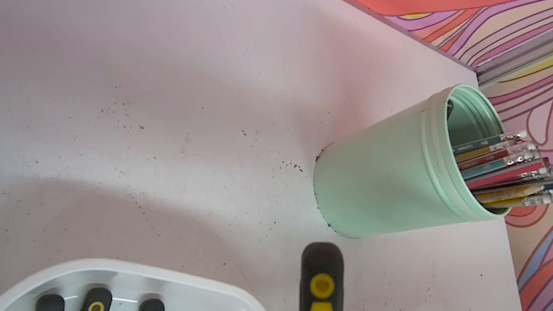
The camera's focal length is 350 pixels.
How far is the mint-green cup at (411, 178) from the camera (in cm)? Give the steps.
True span ≈ 9.6 cm
Opposite edges: (402, 111), (418, 228)
Span in pixels = √((418 − 402)² + (228 − 111)²) = 118 px
Distance from the camera = focal length × true span ÷ span in pixels = 350 × 9.6 ÷ 118 = 28.5 cm
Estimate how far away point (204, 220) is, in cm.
28.7
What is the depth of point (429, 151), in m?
0.257
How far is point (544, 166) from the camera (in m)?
0.256
